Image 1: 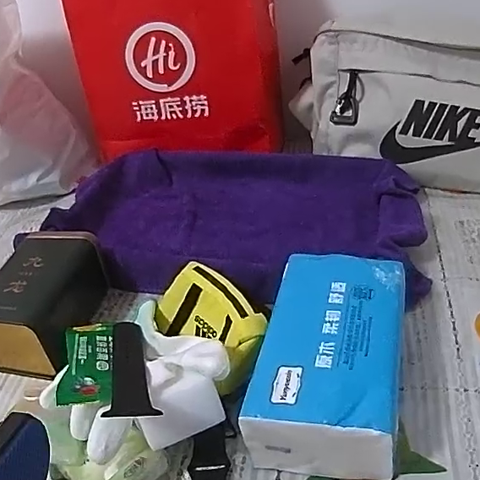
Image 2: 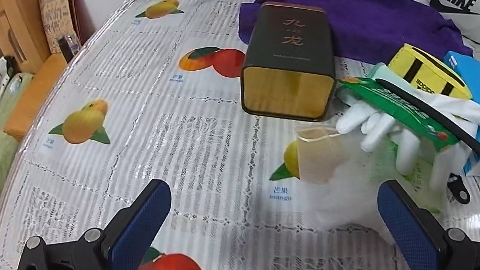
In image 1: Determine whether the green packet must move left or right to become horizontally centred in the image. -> Right.
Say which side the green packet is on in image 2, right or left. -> Right.
